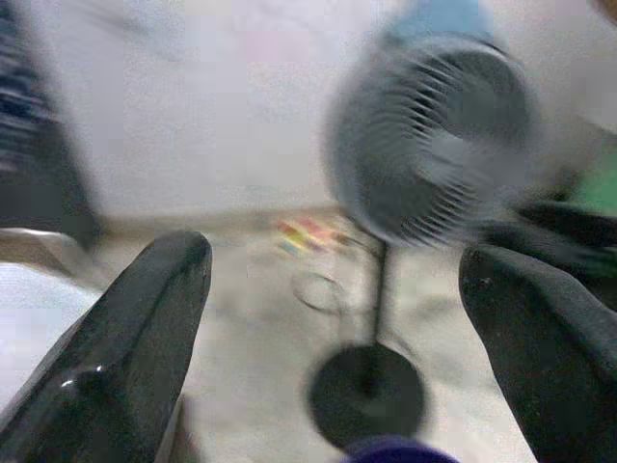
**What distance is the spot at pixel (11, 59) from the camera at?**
858 millimetres

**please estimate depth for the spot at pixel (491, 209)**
517 millimetres

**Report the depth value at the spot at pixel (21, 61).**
1021 millimetres

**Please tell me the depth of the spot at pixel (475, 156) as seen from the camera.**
490 millimetres

